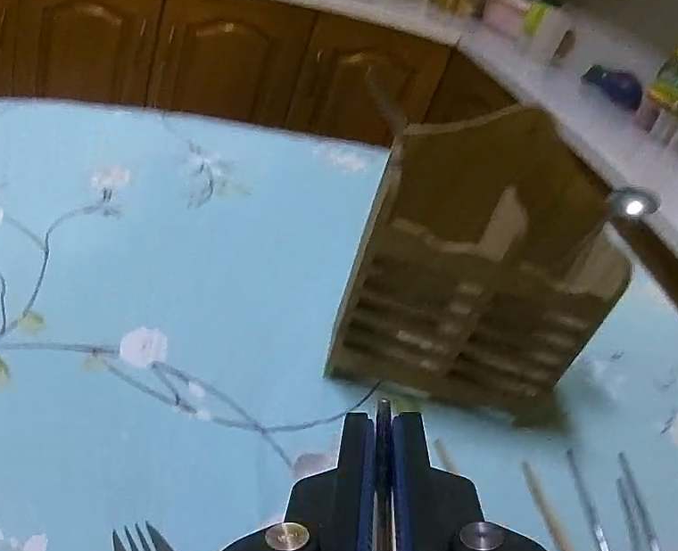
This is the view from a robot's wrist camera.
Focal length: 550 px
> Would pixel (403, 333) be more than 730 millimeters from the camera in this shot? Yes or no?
No
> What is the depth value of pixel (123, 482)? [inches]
It's about 9.7 inches away.
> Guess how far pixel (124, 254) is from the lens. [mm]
375 millimeters from the camera.
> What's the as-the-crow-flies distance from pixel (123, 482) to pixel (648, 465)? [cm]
I get 35.8 centimeters.
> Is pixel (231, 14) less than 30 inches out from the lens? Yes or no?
No
